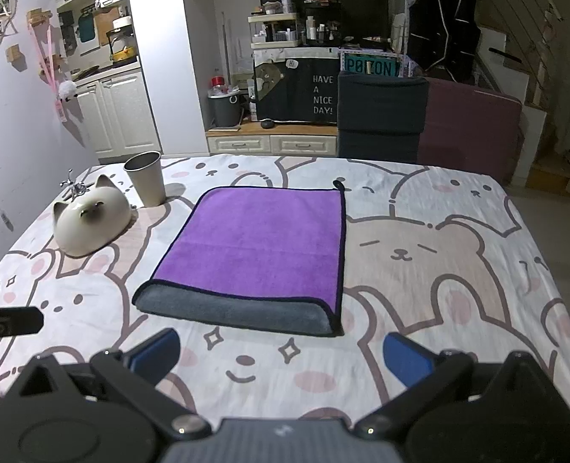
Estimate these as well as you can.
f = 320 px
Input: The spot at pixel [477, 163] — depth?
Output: The estimated depth of the spot at pixel [477, 163] from the camera is 185.0 cm.
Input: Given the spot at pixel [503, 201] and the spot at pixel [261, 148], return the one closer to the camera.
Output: Depth-wise, of the spot at pixel [503, 201] and the spot at pixel [261, 148], the nearer is the spot at pixel [503, 201].
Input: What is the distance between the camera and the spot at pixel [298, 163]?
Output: Measured from the camera, the spot at pixel [298, 163] is 74.7 cm away.
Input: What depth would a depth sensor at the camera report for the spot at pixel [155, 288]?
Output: The spot at pixel [155, 288] sits 44.0 cm from the camera.
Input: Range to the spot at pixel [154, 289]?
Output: The spot at pixel [154, 289] sits 43.8 cm from the camera.
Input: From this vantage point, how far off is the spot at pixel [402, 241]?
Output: The distance between the camera and the spot at pixel [402, 241] comes out to 51.9 cm.
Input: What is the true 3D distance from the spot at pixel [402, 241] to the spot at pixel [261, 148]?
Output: The direct distance between the spot at pixel [402, 241] and the spot at pixel [261, 148] works out to 197.5 cm.
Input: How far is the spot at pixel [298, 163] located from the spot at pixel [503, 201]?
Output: Taking depth into account, the spot at pixel [298, 163] and the spot at pixel [503, 201] are 50.0 cm apart.
